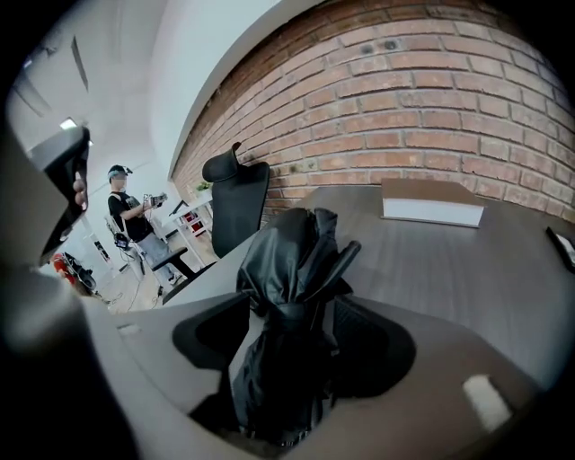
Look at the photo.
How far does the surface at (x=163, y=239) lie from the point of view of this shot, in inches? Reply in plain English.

The depth of the surface at (x=163, y=239) is 104.6in.

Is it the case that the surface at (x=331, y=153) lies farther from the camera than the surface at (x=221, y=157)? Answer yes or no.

no

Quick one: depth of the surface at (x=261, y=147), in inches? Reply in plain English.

From where the picture was taken, the surface at (x=261, y=147) is about 24.3in away.

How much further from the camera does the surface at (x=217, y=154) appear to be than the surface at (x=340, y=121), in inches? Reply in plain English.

In this image, the surface at (x=217, y=154) is behind the surface at (x=340, y=121) by roughly 20.6in.

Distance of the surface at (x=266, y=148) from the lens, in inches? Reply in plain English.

Relative to the camera, the surface at (x=266, y=148) sits at a depth of 23.8in.

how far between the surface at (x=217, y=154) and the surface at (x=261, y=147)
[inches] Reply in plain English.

The surface at (x=217, y=154) and the surface at (x=261, y=147) sit about 19.9in from each other.

